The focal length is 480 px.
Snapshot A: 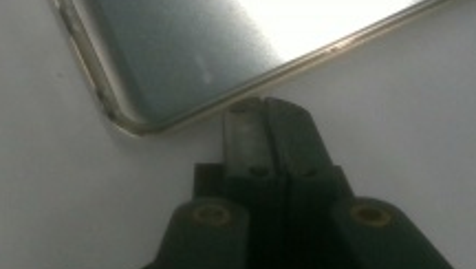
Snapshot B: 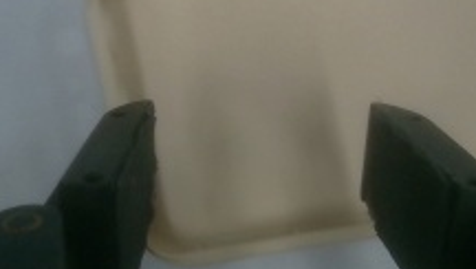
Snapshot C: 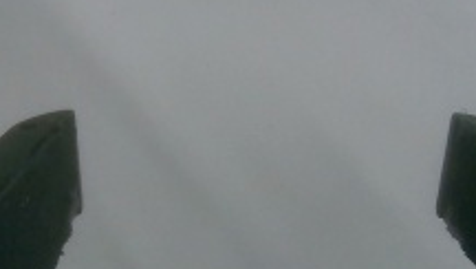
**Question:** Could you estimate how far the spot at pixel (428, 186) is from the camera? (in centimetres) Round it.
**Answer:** 24 centimetres.

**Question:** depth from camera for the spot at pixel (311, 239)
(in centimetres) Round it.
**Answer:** 21 centimetres.

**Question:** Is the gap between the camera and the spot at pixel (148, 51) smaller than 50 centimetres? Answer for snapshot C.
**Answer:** Yes.

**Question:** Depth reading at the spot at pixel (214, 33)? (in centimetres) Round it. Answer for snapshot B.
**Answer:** 12 centimetres.

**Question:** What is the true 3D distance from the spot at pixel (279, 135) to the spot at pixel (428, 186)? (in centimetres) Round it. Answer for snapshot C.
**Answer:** 8 centimetres.

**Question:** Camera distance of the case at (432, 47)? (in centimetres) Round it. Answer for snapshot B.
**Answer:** 13 centimetres.

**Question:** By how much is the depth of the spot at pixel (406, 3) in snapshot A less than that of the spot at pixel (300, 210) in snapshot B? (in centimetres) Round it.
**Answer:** 2 centimetres.

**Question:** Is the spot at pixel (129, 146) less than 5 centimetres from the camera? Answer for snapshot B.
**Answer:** No.

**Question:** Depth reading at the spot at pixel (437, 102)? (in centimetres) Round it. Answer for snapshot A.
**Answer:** 12 centimetres.

